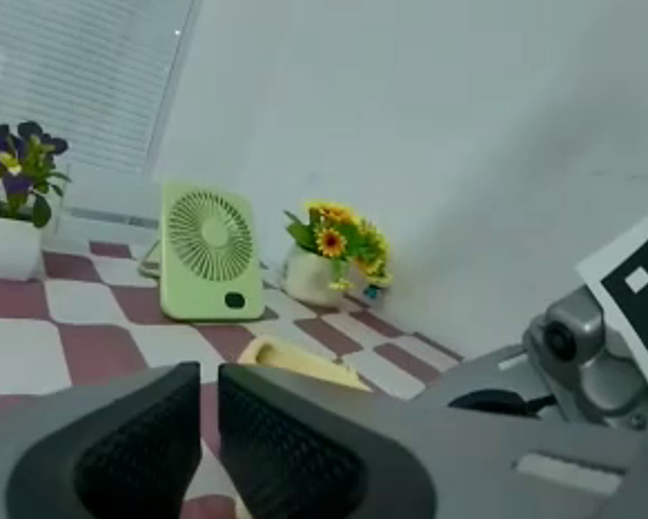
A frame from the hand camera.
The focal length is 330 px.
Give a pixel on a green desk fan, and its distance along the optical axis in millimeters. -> (212,250), 361 millimeters
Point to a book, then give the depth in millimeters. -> I can't tell, because I don't see any book.
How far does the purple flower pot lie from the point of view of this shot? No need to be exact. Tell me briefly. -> I'd estimate 204 millimeters.
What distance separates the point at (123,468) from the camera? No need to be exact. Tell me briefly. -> It's 63 millimeters away.
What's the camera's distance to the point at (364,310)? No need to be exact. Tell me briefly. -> Close to 597 millimeters.
